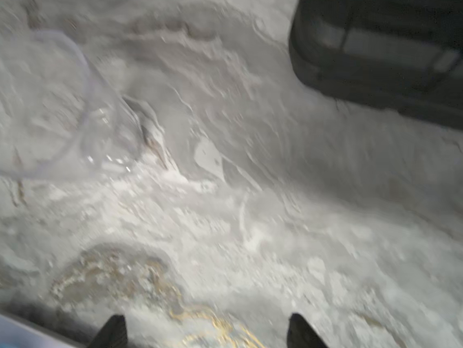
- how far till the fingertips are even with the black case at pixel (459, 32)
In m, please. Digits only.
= 0.092
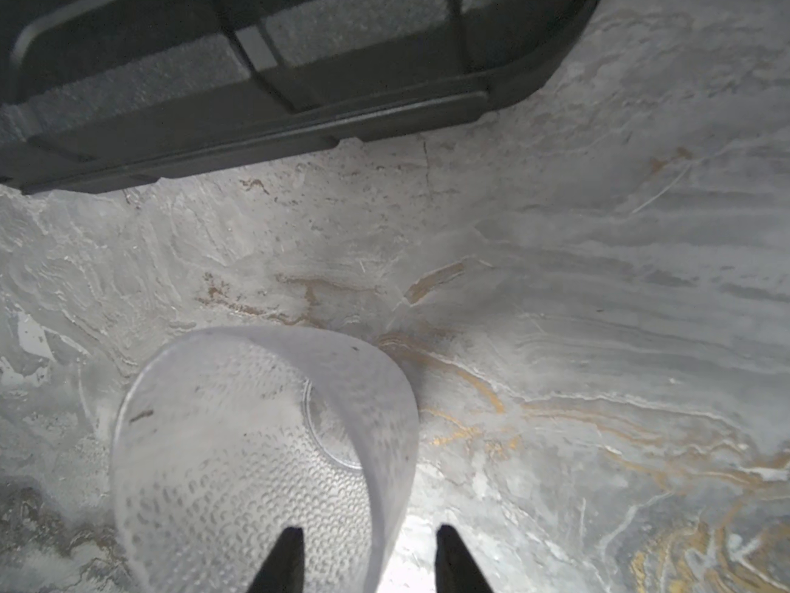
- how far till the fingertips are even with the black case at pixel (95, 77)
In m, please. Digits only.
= 0.071
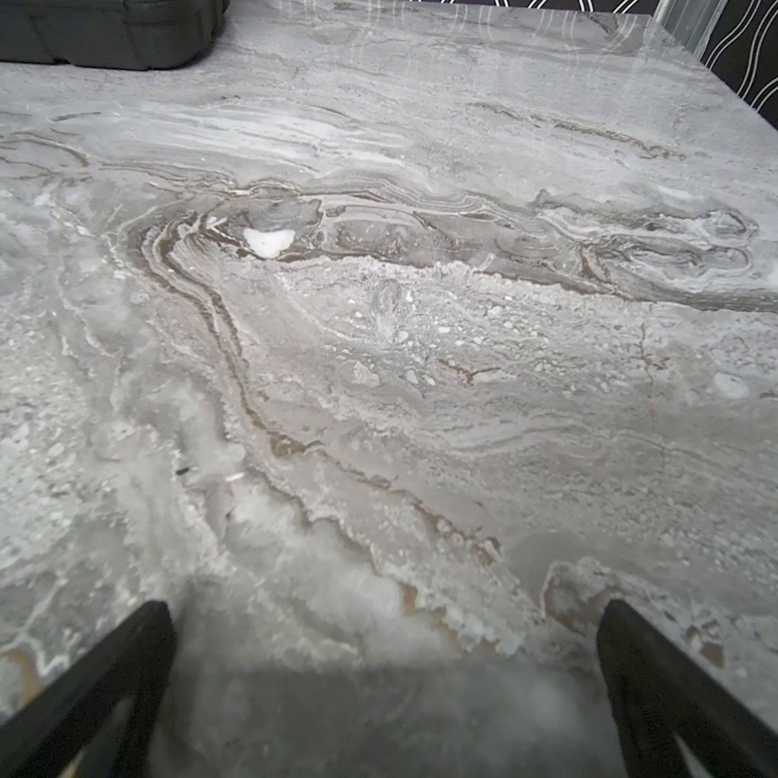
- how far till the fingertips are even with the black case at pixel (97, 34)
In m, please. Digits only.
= 0.232
